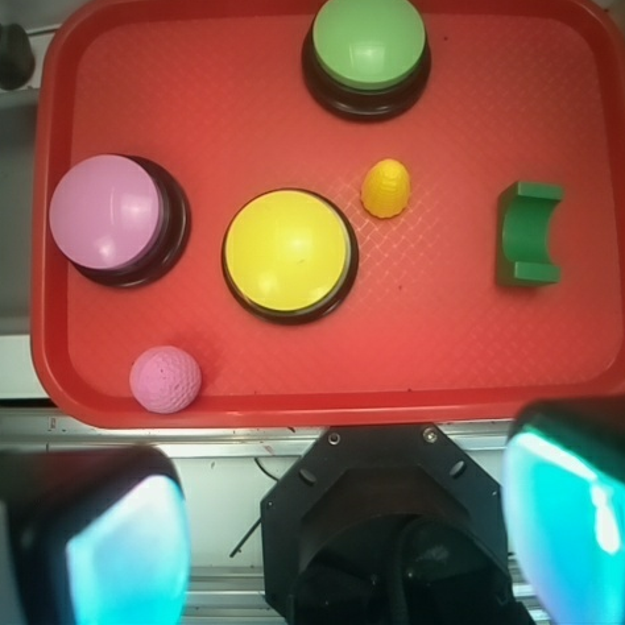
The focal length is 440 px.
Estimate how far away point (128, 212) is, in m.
0.263
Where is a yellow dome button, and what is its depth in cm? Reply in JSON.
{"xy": [289, 251], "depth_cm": 25.9}
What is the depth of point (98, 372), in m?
0.291
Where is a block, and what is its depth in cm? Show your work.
Pixel: (529, 232)
Edges: (526, 287), (531, 183)
Size in the image = sqrt((531 - 526)^2 + (287 - 183)^2) = 104 px
Real size: about 6.4 cm
Depth = focal length * real size / size in the image = 440 * 6.4 / 104 = 27.1 cm
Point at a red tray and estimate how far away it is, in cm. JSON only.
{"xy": [346, 402], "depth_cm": 28.4}
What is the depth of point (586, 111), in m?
0.305
